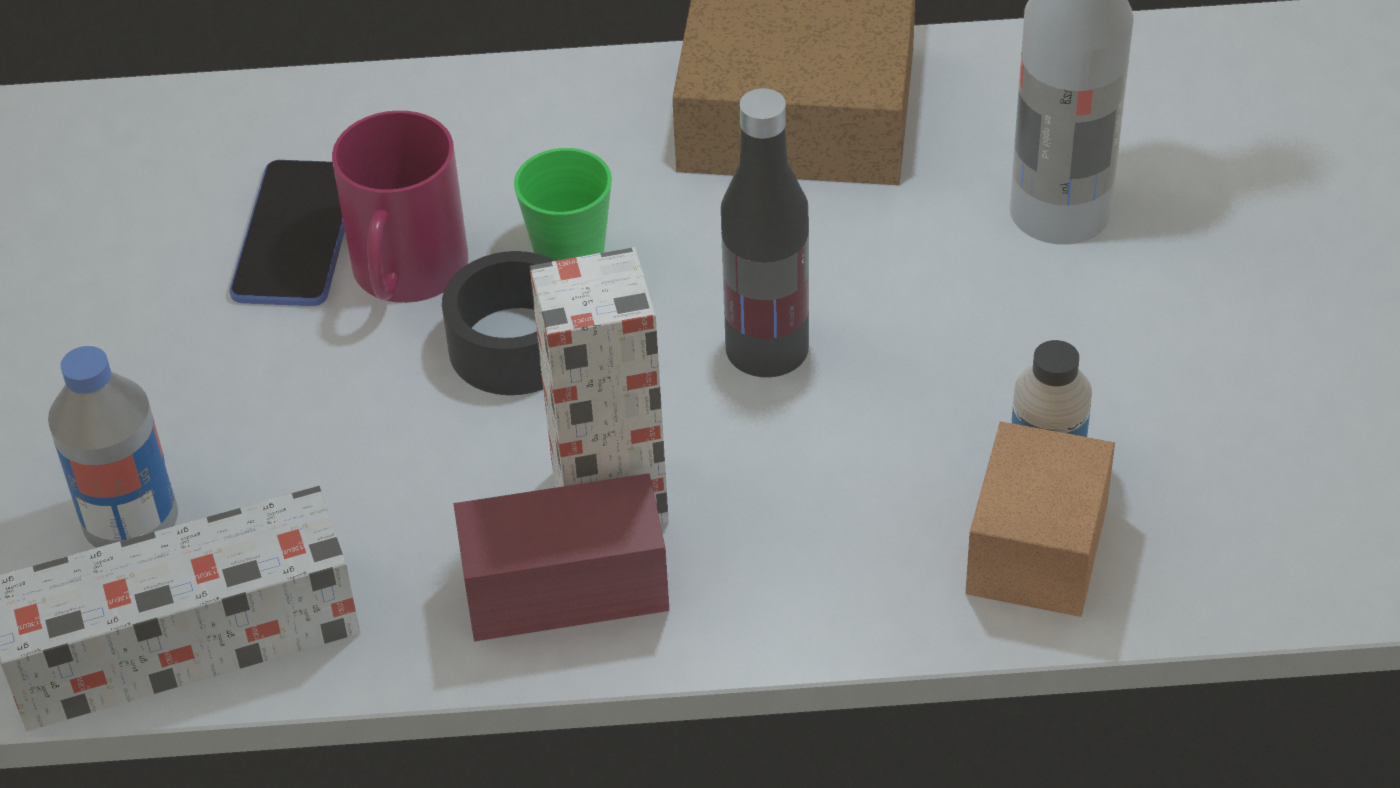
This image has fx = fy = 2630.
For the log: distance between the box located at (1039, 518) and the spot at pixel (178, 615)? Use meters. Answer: 0.55
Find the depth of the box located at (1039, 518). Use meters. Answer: 1.69
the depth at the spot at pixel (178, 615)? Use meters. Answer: 1.65
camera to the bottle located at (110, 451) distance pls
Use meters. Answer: 1.70
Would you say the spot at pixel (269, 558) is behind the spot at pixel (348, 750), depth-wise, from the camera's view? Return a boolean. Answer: false
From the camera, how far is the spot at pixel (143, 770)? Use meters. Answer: 2.60
